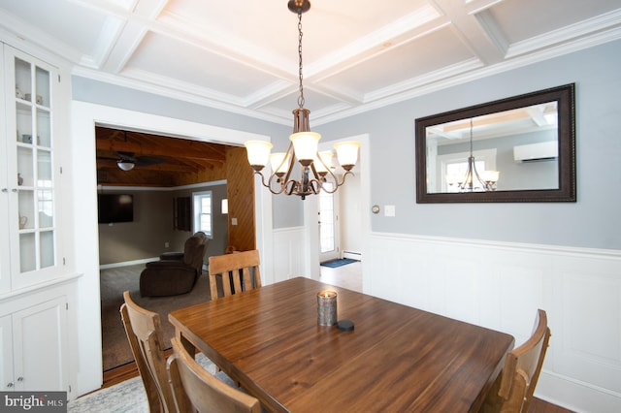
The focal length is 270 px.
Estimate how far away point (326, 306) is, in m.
1.466
